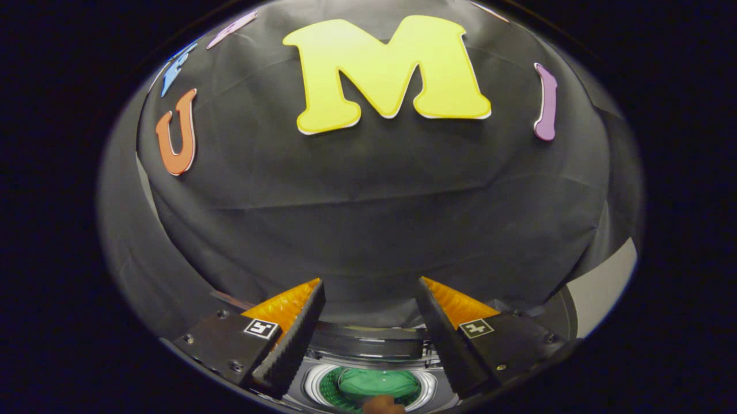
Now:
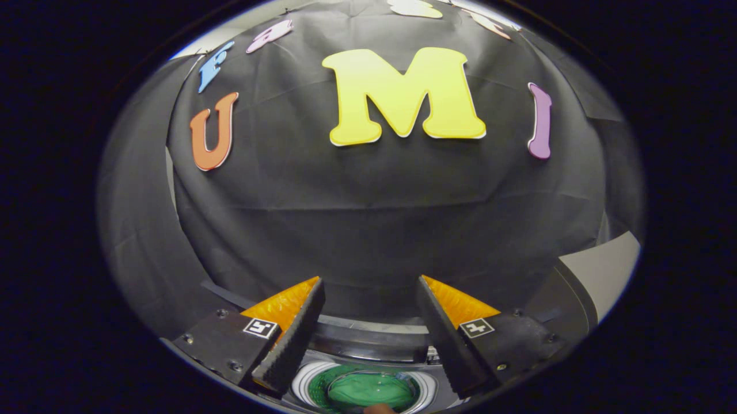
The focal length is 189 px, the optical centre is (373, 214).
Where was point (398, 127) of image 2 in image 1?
[382, 107]
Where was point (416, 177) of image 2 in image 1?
[401, 159]
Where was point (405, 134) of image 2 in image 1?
[391, 115]
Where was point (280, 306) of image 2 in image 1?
on the gripper
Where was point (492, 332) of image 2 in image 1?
on the gripper
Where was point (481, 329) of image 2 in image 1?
on the gripper
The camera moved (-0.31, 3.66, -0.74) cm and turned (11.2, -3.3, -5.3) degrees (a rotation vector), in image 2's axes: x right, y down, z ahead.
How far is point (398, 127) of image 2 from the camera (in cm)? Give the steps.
Same point in image 1: (382, 107)
Lens distortion: too large to triangulate
Depth ≈ 32.1 cm
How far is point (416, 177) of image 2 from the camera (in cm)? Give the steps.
Same point in image 1: (401, 159)
Lens distortion: too large to triangulate
Depth ≈ 35.9 cm
